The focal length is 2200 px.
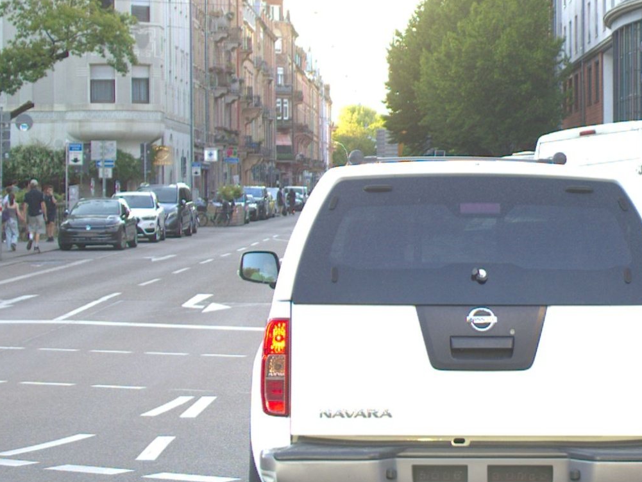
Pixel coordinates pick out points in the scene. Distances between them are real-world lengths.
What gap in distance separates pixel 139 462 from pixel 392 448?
561cm

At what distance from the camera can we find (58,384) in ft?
62.2

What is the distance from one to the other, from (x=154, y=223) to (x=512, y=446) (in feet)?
186

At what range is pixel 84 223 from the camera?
204 feet

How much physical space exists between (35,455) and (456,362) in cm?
620

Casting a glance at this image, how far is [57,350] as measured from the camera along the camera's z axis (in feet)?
75.5

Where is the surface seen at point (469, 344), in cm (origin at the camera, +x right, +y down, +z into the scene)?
(56, 39, 827)

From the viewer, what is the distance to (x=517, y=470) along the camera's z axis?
8.26 metres

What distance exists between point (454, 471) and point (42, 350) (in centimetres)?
1512

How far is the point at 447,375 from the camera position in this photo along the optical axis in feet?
27.1

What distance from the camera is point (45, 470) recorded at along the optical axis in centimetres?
1312

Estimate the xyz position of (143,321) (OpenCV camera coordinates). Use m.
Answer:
(-2.24, 1.01, 27.87)

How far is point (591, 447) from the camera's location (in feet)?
27.2

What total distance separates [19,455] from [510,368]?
20.3ft

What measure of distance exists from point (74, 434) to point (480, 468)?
23.6 ft

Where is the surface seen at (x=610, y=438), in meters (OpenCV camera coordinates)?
(1.10, 0.75, 8.32)

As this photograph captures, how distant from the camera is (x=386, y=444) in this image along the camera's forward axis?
27.1 feet

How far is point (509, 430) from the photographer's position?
27.1 feet
